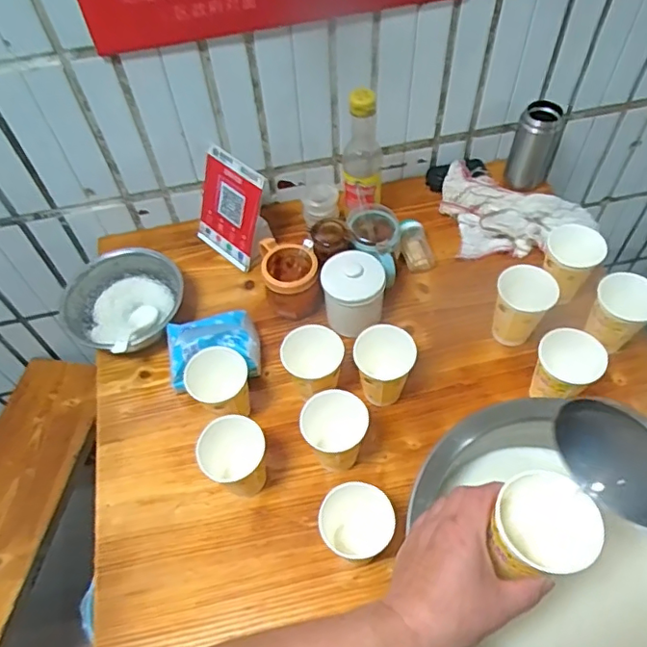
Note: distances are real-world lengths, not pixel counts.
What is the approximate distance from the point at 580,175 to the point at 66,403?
1117 millimetres

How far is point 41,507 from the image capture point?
1.019 m

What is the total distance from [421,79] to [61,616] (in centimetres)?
130.1

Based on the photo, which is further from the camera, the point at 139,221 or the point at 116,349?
the point at 139,221

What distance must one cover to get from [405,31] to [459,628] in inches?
29.60

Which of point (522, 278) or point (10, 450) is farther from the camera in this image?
point (10, 450)

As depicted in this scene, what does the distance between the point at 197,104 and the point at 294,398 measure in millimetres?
453

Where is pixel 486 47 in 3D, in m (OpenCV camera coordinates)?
(0.248, -0.420, 0.847)

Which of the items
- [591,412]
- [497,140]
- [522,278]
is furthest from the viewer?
[497,140]

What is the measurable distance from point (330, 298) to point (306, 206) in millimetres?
162

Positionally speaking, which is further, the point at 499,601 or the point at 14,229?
the point at 14,229

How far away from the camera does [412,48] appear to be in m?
0.819

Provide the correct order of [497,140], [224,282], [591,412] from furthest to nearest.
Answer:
[497,140], [224,282], [591,412]

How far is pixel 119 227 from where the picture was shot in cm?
97.4

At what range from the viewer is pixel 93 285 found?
87.2 centimetres

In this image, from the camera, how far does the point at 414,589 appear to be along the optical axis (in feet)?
1.356

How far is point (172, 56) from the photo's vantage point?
757mm

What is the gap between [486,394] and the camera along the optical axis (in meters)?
0.774

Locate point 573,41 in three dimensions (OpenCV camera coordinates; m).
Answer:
(0.388, -0.438, 0.865)

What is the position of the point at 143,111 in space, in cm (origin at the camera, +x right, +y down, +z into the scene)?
(-26.3, -31.1, 81.4)

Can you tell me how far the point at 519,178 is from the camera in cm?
97.2

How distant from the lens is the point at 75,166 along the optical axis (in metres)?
0.877

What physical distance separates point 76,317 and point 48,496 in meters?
0.395
